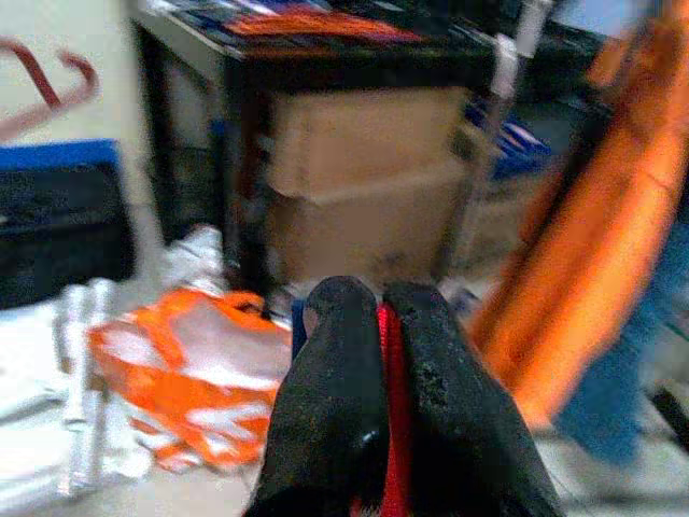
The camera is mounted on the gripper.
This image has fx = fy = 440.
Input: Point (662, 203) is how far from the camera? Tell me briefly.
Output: 30.9 cm from the camera.
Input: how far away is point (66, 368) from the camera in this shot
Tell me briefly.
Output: That's 87.6 cm.
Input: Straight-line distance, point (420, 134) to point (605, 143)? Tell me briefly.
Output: About 58.3 cm.
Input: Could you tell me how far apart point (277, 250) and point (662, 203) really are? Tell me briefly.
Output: 76.2 cm
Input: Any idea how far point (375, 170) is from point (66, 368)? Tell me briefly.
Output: They're about 76.0 cm apart.
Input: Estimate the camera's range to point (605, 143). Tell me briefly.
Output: Its depth is about 42.7 cm.
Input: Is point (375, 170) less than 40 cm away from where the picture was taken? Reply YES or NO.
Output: NO
